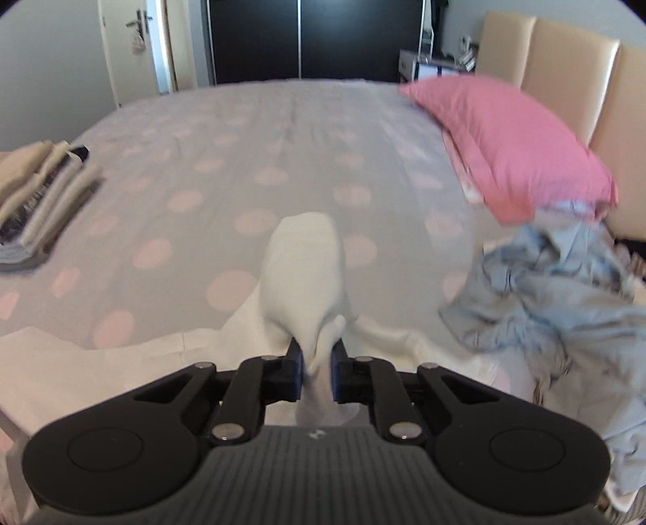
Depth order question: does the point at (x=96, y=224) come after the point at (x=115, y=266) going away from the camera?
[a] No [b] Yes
b
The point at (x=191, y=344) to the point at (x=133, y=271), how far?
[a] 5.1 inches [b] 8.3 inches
b
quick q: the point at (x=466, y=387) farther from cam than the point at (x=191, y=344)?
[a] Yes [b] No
b
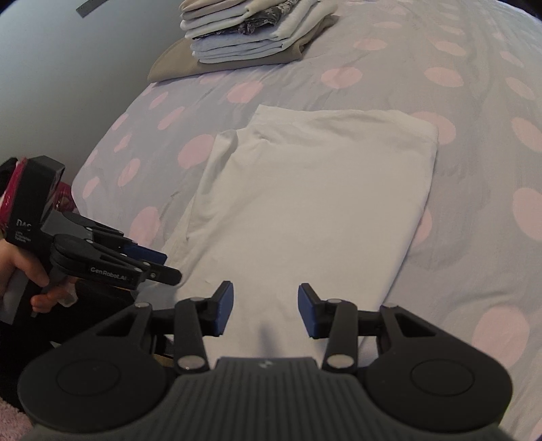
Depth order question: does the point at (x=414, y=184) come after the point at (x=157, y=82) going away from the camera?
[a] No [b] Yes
a
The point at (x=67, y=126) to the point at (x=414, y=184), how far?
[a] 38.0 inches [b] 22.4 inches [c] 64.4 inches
c
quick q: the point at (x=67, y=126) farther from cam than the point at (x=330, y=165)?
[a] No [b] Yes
b
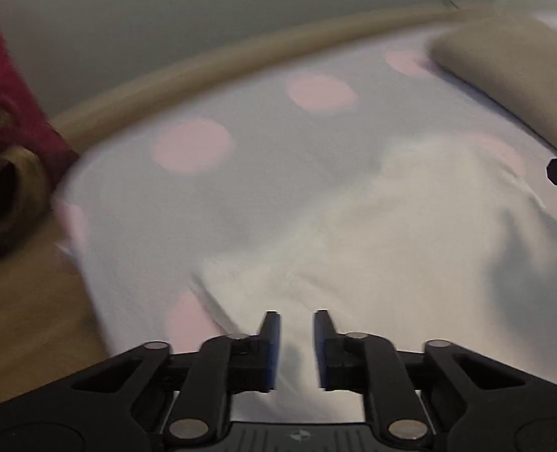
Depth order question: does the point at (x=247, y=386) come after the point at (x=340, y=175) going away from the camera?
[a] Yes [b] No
b
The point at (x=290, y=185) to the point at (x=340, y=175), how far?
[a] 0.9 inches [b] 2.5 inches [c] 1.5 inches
c
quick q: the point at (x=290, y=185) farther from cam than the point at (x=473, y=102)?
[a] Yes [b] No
b
